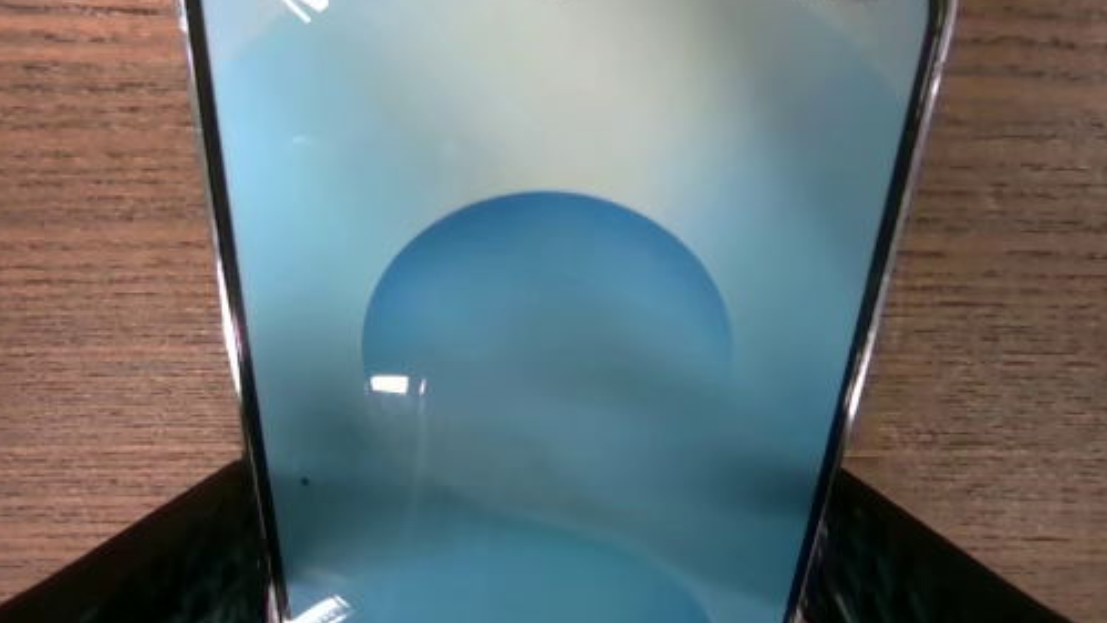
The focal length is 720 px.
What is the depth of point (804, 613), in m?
0.092
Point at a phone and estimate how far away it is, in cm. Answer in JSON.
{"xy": [564, 111], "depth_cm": 7.0}
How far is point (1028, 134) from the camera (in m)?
0.079
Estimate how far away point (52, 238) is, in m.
0.083
